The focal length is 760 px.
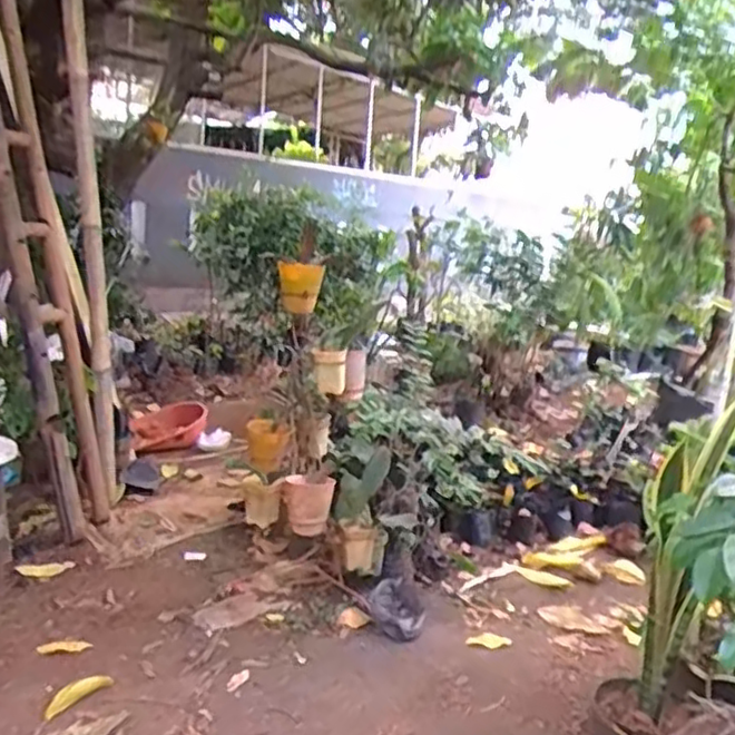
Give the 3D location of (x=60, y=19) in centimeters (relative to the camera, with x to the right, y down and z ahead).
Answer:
(-81.2, -92.1, 201.2)

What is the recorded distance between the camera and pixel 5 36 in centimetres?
198.5

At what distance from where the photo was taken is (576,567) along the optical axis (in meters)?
2.152

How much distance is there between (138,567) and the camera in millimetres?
2099

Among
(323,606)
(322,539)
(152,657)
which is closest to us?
(152,657)

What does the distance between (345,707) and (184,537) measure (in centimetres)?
99.5

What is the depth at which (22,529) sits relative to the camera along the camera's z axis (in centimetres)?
229.1

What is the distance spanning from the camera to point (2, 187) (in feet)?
6.776

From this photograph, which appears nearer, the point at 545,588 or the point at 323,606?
the point at 323,606

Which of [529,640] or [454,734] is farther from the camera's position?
[529,640]

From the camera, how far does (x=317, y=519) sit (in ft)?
5.311

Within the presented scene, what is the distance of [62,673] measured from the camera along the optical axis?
1.593 metres

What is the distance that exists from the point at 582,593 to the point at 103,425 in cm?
151.8

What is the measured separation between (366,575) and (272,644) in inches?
11.81

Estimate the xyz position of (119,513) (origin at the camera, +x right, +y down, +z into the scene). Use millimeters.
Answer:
(-781, 461, 2396)

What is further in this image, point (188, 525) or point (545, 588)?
point (188, 525)

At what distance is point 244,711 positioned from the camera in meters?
1.464

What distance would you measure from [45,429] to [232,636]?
849 mm

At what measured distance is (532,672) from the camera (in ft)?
5.305

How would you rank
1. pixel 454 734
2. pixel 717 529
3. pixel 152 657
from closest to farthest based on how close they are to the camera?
1. pixel 717 529
2. pixel 454 734
3. pixel 152 657

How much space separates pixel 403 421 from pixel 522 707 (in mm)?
954

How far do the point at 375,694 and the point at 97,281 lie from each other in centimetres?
154.3

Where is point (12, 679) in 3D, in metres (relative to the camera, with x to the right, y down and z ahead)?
(-0.723, 0.637, 1.551)
